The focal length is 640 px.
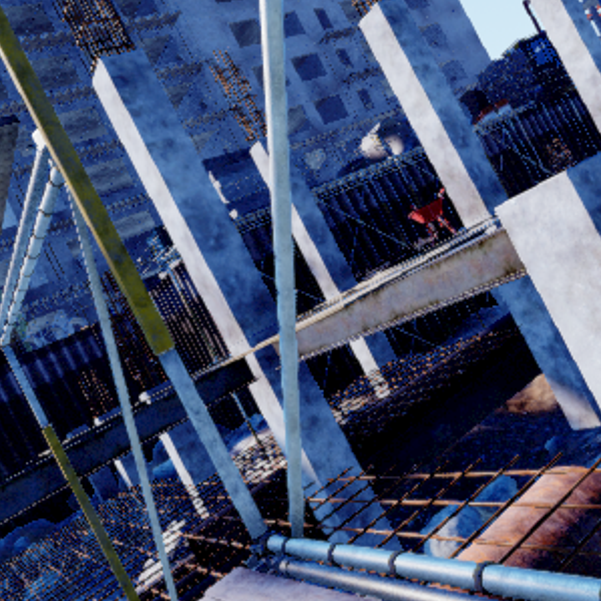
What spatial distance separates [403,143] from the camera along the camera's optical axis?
24716mm

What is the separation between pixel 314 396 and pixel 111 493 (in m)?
15.1

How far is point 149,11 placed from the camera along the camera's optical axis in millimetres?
49967

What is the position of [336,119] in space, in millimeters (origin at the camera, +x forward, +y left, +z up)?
(56184, -3229, 15989)

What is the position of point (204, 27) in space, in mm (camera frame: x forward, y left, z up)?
(49621, 7432, 21264)

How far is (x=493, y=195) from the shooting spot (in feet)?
35.4

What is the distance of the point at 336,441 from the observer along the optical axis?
8277 millimetres

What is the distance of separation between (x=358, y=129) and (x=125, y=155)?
66.5 ft

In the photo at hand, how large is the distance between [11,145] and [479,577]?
2431 millimetres

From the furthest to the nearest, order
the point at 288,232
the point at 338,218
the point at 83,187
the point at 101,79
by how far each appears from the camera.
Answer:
1. the point at 338,218
2. the point at 101,79
3. the point at 83,187
4. the point at 288,232

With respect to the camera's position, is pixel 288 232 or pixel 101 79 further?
pixel 101 79

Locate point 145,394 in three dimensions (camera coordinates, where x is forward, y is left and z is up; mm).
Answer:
(12453, 2959, -1793)

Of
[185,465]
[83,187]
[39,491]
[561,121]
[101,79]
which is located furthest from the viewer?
[561,121]

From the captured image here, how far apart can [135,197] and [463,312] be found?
86.6ft

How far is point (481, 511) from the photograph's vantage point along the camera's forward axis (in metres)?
10.7

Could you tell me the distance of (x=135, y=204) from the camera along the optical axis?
43190 millimetres

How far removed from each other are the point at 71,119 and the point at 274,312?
139 feet

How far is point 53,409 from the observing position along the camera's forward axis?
23.3 m

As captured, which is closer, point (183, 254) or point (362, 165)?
point (183, 254)

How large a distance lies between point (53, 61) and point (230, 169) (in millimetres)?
28029

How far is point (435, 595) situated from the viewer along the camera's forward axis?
1710 millimetres

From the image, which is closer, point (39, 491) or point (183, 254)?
point (39, 491)

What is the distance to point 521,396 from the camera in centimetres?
1542
